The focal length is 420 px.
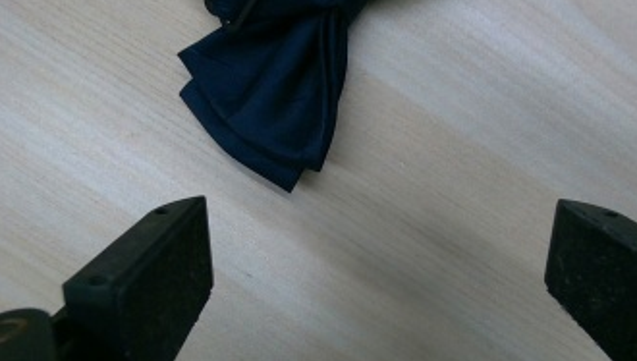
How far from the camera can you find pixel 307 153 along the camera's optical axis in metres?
0.131

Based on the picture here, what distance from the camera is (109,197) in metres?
0.147

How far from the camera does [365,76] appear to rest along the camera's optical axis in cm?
13.4

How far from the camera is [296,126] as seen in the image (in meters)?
0.131

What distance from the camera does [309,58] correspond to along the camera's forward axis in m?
0.131

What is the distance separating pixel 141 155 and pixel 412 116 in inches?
3.57

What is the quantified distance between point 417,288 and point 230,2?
4.15 inches

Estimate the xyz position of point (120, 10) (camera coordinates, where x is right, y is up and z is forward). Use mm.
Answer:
(-65, 56, 143)

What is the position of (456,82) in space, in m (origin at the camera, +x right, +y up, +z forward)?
(0.044, 0.031, 0.131)

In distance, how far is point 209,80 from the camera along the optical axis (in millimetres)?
134

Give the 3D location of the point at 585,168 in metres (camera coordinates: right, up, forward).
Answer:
(0.084, 0.004, 0.127)

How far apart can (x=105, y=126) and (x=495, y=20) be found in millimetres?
131

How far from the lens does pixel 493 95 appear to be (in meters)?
0.130

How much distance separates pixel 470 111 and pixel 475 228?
38 millimetres

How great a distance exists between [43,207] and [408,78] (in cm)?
13.2

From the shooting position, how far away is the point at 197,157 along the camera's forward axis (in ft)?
0.466

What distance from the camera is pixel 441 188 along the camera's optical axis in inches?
5.25

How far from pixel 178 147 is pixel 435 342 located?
107mm
